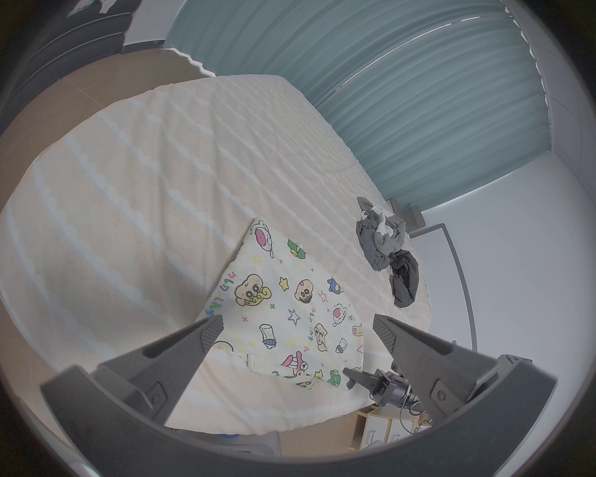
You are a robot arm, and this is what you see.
- distance camera the spot at pixel (247, 249)
Report lengths in centimeters.
= 23.2
- Less than 200 centimetres from the camera: is that where the spot at pixel (426, 166) is? (Y/N)
= Y
- Depth estimate for the spot at pixel (328, 255), please. Report lengths in centimeters.
= 42.7
- Who's closer to the camera, the spot at pixel (210, 148) or the spot at pixel (404, 179)?
= spot at pixel (210, 148)
